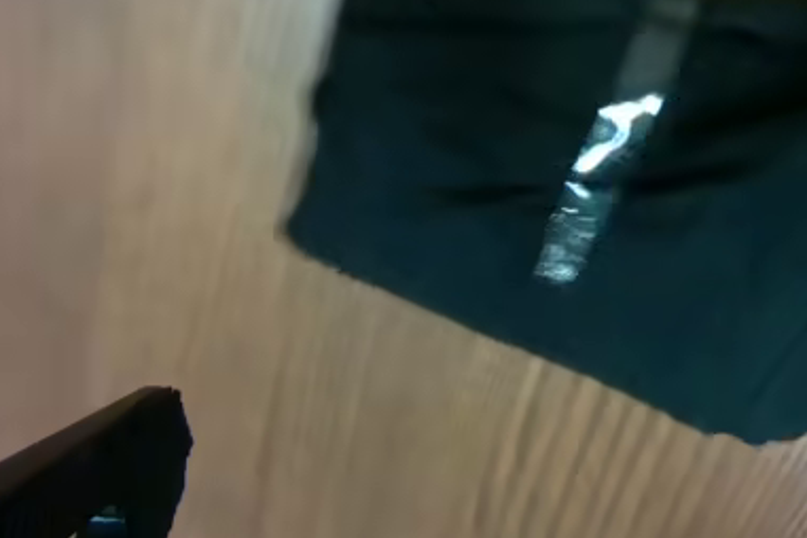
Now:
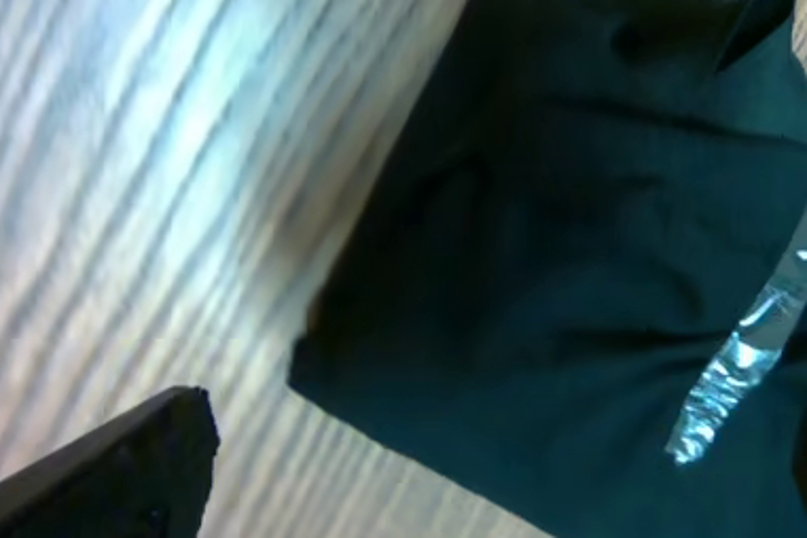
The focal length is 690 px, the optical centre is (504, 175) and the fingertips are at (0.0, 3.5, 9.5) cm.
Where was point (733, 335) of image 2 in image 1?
[567, 184]
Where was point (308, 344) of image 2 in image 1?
[288, 205]
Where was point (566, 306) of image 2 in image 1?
[430, 173]
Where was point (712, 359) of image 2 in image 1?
[557, 203]
